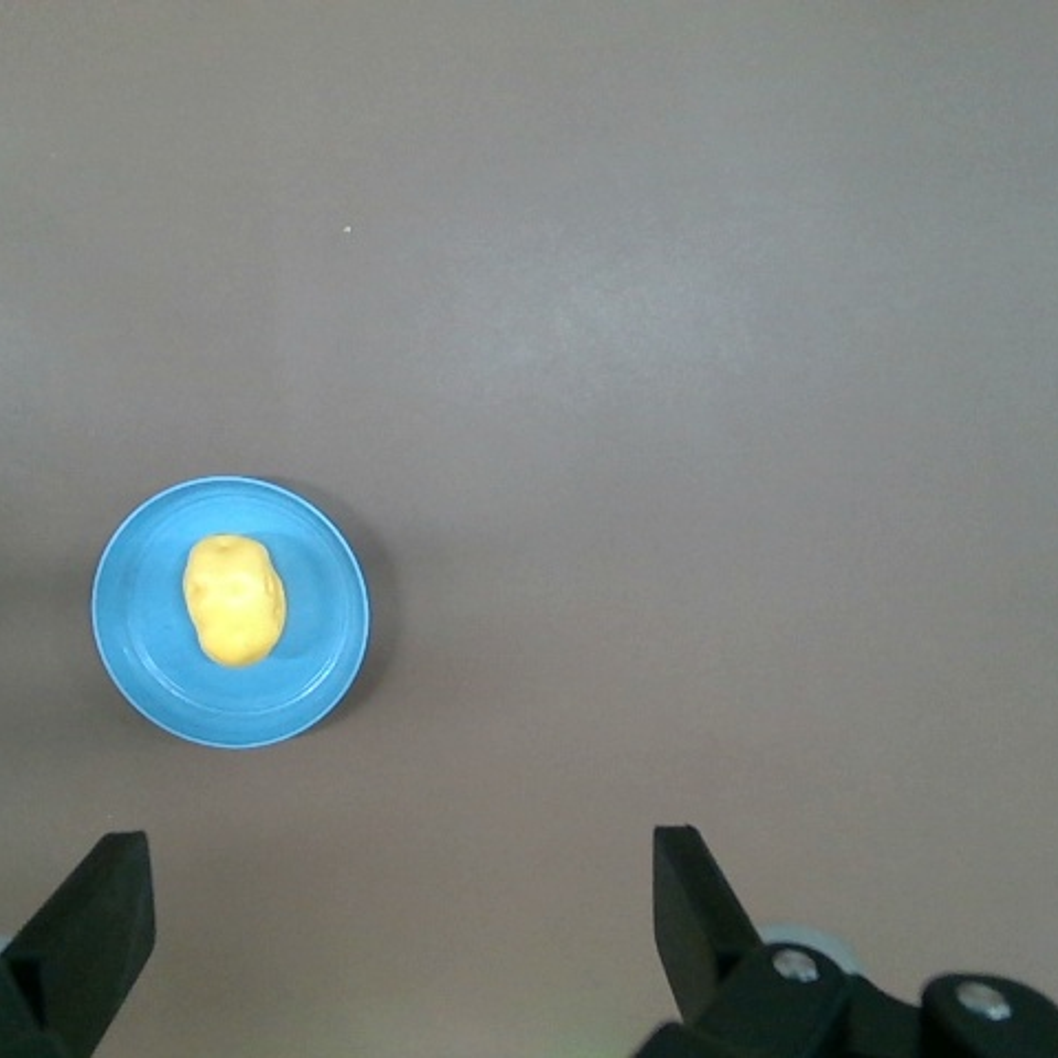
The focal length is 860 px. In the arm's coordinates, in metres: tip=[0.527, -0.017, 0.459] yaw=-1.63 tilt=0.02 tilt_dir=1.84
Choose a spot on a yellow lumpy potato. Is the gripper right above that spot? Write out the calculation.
Yellow lumpy potato: pixel (236, 600)
Where the gripper would land: (452, 536)
Offset right in the picture ~ -0.145 m
Offset up in the picture ~ -0.036 m
Picture right, in the arm's axes = (cos(yaw), sin(yaw)) = (cos(-1.63), sin(-1.63)) = (-0.059, -0.998)
Picture up, in the arm's axes = (-sin(yaw), cos(yaw)) = (0.998, -0.059)
Move = offset right * picture right + offset up * picture up = -0.145 * (-0.059, -0.998) + (-0.036) * (0.998, -0.059) = (-0.027, 0.147) m
New position = tip + move = (0.527, -0.017) + (-0.027, 0.147) = (0.500, 0.130) m
Length of the move = sqrt((-0.027)**2 + 0.147**2) = 0.149 m
Lined up (within 0.02 m)? 0.149 >= 0.02, so no
